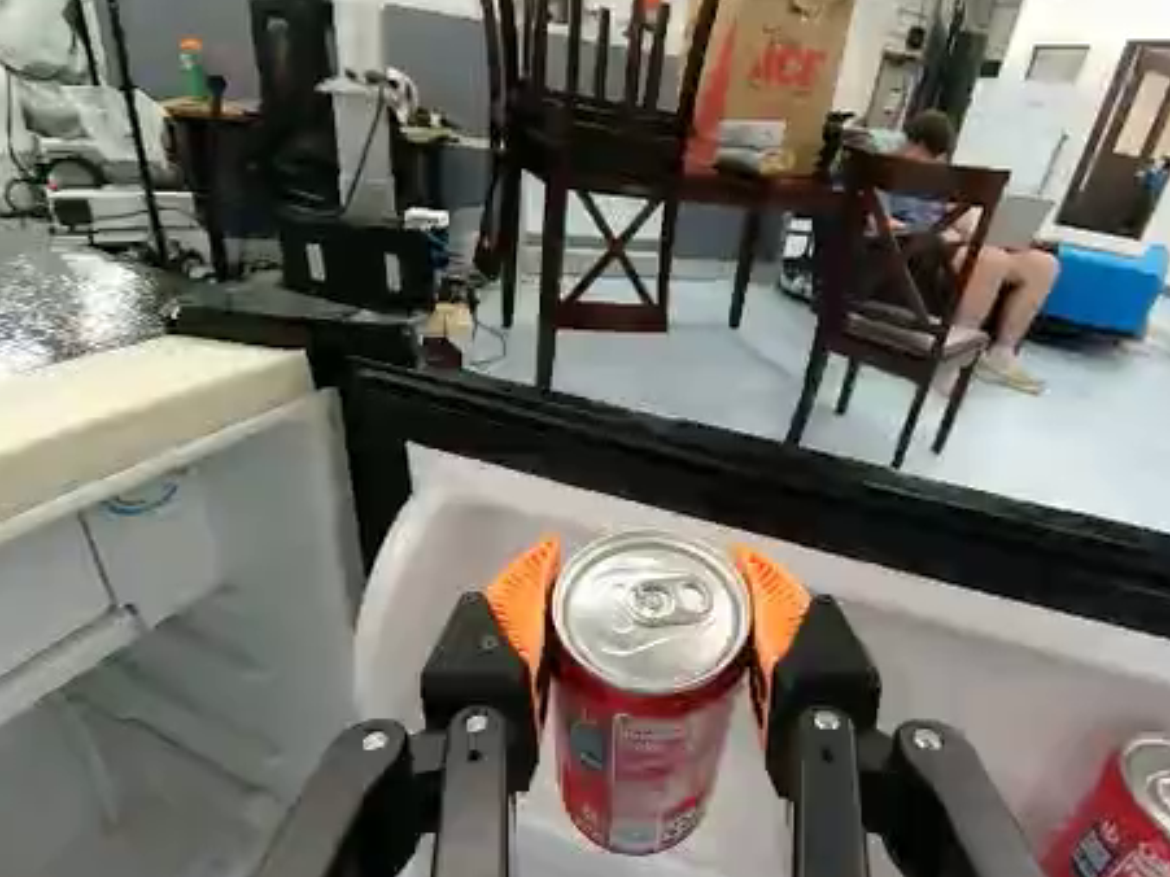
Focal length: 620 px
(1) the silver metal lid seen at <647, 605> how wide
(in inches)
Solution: 2.1 in.
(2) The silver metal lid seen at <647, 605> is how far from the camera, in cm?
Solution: 17.0 cm.
